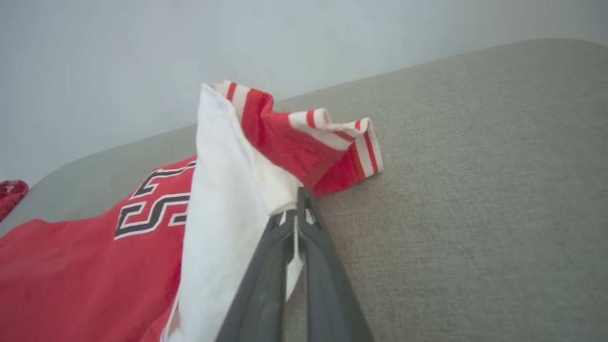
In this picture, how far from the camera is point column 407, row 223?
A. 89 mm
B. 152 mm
B

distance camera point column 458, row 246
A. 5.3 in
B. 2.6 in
A

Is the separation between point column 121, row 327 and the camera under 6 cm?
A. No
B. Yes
A

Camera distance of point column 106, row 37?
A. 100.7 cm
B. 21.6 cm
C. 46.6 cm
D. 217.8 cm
C

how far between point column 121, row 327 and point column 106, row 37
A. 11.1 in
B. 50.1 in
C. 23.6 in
C

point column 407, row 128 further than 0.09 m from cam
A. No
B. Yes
B

